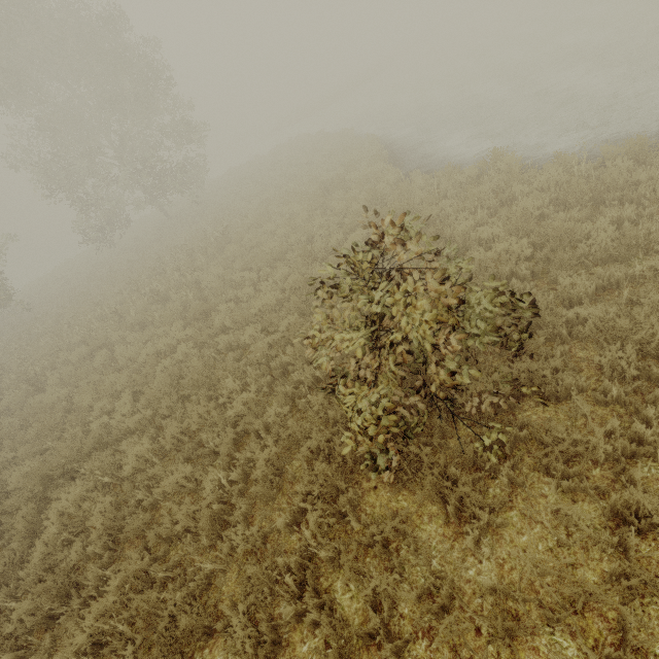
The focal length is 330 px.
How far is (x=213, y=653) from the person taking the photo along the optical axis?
12.1ft

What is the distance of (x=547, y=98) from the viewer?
12492mm

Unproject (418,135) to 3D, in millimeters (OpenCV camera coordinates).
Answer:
(4247, -9255, 15711)

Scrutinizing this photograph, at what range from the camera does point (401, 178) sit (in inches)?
479

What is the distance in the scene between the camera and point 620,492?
9.59ft

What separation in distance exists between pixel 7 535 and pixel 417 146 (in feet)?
57.8

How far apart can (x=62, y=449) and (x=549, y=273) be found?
10.1 m

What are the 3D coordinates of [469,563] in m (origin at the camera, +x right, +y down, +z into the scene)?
(1.41, 2.37, 3.33)

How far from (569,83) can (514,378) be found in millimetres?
14866

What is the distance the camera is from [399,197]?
9.97 meters

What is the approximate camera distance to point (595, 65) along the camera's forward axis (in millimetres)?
12984

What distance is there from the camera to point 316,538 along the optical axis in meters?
4.13

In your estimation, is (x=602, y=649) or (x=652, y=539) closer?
(x=602, y=649)

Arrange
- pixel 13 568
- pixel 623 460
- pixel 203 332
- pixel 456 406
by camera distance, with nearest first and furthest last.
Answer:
pixel 623 460
pixel 456 406
pixel 13 568
pixel 203 332

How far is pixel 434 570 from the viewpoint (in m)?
3.40

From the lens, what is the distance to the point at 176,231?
832 inches

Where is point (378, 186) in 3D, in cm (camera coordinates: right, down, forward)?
(166, -484, 1118)

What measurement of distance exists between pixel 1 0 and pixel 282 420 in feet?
84.5

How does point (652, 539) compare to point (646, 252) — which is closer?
point (652, 539)

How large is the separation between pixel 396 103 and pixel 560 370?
27327 mm

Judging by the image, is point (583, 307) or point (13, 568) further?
point (13, 568)

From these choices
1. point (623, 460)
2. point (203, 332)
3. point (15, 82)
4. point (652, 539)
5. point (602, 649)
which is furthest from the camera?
point (15, 82)
